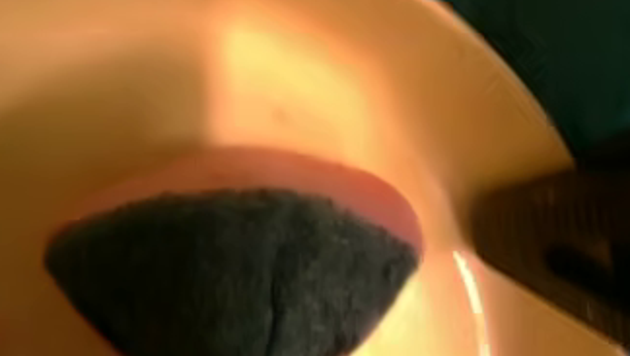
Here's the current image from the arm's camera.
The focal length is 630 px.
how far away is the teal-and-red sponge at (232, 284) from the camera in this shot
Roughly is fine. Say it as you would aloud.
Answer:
Eight centimetres
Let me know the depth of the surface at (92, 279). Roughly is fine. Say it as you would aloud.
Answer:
Nine centimetres
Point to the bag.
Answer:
Bag not visible
